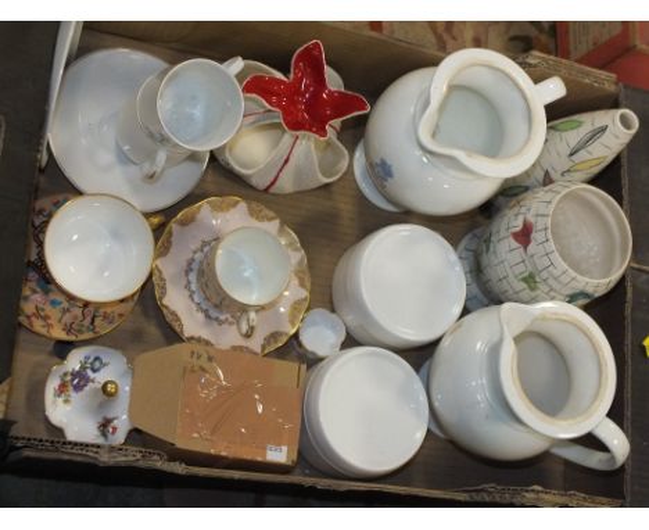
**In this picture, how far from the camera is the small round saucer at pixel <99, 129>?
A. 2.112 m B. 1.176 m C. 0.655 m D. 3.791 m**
B

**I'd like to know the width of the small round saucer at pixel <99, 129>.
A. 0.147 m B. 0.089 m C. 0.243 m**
A

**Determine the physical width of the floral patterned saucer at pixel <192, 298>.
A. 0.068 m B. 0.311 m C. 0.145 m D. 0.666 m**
C

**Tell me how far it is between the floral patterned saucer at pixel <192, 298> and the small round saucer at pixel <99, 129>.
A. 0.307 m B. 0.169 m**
B

